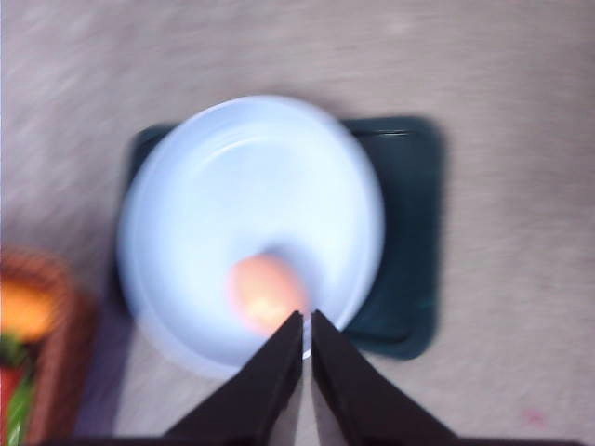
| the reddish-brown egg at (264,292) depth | 28 cm |
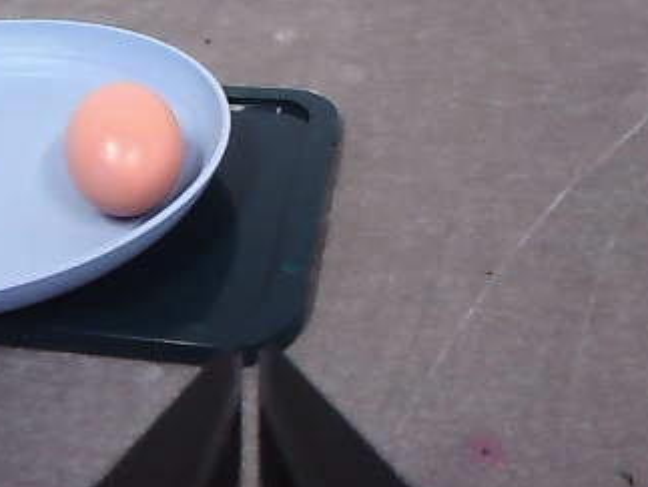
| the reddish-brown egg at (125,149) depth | 31 cm |
